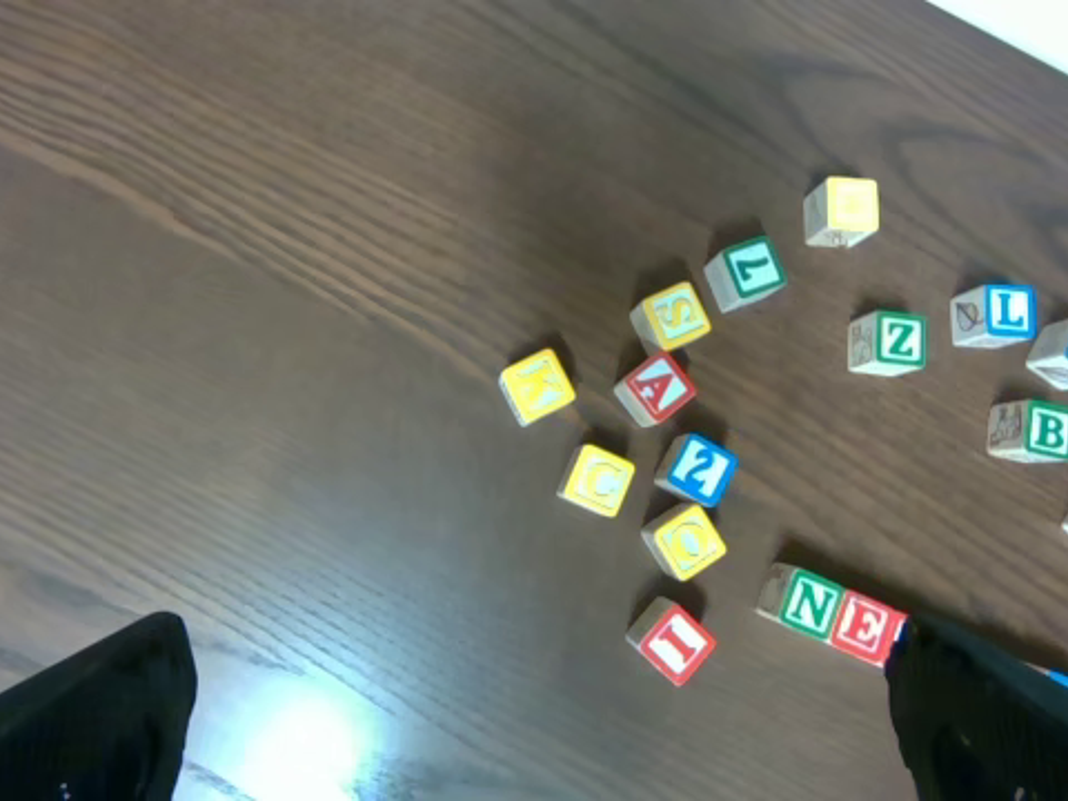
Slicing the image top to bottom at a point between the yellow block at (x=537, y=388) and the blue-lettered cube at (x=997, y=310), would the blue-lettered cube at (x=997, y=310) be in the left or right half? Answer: Right.
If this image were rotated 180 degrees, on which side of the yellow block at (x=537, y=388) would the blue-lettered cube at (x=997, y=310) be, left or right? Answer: Left.
